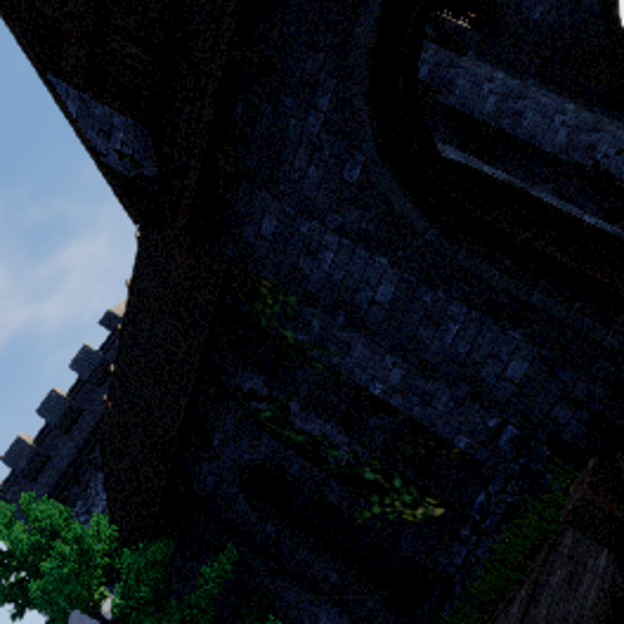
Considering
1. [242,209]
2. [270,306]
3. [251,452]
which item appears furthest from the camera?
[251,452]

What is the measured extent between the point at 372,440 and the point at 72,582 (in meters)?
5.92

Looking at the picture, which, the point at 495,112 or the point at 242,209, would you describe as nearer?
the point at 242,209

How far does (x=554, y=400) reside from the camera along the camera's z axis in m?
7.41

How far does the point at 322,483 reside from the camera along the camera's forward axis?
1372 cm

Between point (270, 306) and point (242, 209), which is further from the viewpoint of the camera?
point (270, 306)

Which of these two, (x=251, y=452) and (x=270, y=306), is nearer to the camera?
(x=270, y=306)

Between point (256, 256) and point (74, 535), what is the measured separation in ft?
25.6

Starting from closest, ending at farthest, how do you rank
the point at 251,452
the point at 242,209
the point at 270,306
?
the point at 242,209
the point at 270,306
the point at 251,452

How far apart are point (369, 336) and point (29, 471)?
97.9ft

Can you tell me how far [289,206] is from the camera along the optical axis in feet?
26.4

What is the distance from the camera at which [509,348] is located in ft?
24.4

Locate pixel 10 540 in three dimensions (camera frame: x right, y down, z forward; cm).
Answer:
(-548, 411, 1366)

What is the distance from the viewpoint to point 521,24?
17.0 m

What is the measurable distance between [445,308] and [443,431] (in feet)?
15.0

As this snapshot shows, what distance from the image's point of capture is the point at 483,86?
579 inches

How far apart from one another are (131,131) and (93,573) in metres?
9.12

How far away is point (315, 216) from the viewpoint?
313 inches

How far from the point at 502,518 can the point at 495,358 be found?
496cm

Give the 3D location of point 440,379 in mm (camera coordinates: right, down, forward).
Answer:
(1318, 684, 7946)

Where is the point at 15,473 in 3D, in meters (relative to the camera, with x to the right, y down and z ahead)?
(-13.63, 7.36, 34.40)

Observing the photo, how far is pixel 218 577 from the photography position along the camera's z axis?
1339 centimetres

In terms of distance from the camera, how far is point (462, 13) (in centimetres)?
1787
